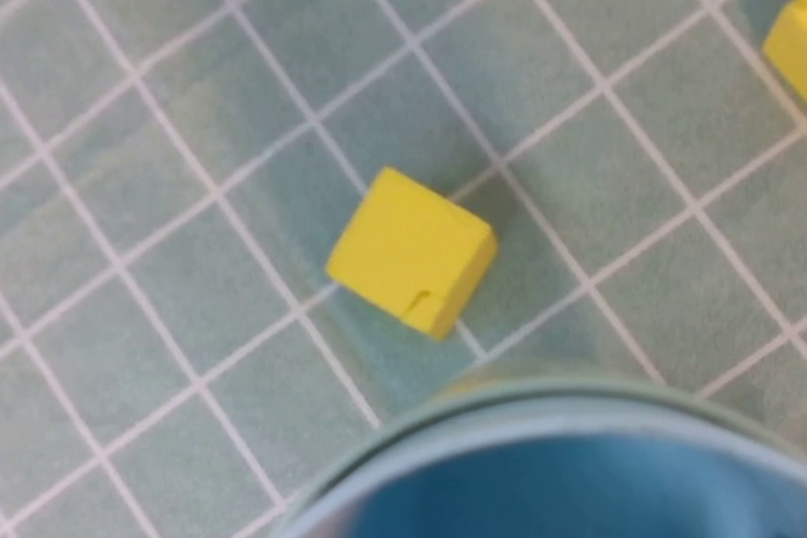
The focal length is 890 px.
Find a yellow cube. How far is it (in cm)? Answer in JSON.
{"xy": [411, 253], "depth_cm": 24.6}
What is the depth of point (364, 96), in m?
0.28
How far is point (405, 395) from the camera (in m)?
0.28
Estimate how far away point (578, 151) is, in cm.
27.7
